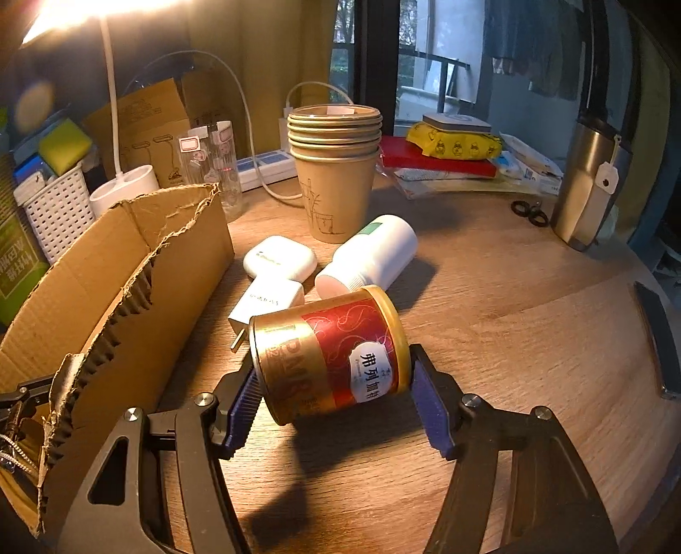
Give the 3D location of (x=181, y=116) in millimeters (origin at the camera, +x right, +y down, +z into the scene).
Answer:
(-171, -179, 213)

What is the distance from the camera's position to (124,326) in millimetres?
90

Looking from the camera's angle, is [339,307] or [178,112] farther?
[178,112]

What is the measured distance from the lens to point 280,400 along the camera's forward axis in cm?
9.3

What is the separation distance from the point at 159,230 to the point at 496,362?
29.6 cm

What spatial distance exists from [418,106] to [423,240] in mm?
2330

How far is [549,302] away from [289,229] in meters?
0.257

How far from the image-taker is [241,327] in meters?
0.149

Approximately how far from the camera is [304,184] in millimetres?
199

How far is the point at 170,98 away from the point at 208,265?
0.200 m

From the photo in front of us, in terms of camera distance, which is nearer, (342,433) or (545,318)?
(342,433)

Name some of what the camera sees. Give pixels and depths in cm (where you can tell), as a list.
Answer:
- box (107,273)
- white case (281,258): 18.7 cm
- power strip (264,164): 31.9 cm
- white bottle (370,256): 15.9 cm
- white charger plug (268,303): 15.5 cm
- steel flask (588,183)

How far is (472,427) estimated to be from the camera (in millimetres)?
61

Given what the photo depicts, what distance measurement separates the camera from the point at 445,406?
7.2cm

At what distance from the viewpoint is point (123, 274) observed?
18.8cm

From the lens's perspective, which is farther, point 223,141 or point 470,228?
point 470,228

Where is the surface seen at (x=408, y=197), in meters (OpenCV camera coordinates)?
(0.086, -0.095, 0.293)

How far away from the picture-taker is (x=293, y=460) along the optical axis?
4.23 inches
